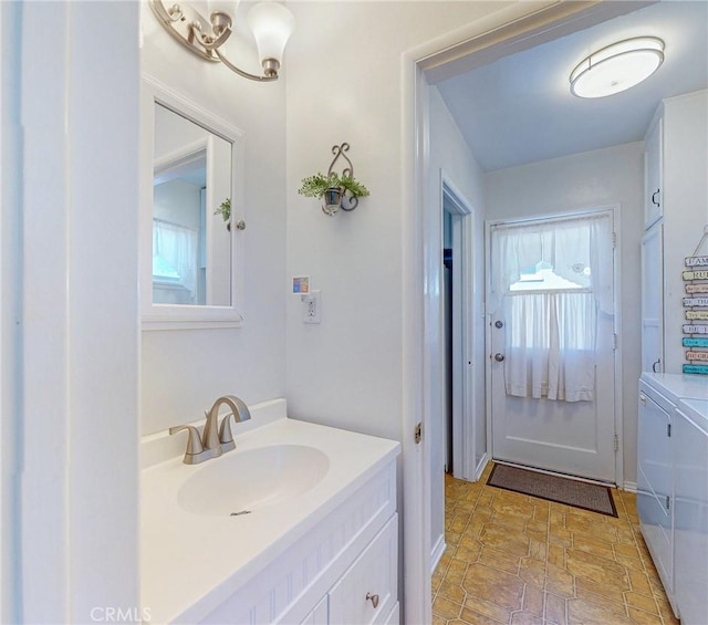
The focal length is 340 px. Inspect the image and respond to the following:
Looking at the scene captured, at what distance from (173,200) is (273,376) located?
2.31 feet

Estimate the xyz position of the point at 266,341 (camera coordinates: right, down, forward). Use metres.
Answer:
(-0.34, 0.11, 1.32)

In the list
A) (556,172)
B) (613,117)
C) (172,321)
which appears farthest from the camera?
(556,172)

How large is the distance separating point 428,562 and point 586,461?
2113 mm

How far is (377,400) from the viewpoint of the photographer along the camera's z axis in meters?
1.19

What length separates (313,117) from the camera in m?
1.35

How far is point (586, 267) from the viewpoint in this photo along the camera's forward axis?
2639mm

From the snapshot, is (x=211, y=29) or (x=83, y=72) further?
(x=211, y=29)

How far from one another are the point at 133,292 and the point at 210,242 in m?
0.89

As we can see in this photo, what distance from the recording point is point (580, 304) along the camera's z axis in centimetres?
265

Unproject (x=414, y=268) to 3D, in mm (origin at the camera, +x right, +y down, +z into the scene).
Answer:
(198, -145, 1129)

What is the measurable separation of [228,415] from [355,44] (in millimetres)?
1357

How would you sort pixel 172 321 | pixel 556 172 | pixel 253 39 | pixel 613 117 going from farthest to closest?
pixel 556 172 → pixel 613 117 → pixel 253 39 → pixel 172 321

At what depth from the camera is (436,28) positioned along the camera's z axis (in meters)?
1.08

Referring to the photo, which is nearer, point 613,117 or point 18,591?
point 18,591

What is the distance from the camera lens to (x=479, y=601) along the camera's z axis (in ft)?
4.94

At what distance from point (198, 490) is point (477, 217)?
2.62m

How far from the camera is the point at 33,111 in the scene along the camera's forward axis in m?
0.25

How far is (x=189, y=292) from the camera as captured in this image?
1076 millimetres

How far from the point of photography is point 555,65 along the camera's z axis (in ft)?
5.58

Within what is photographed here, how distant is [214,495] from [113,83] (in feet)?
3.15

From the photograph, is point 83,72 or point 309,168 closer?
point 83,72

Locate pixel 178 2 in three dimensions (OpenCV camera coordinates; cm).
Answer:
(-51, -91, 101)
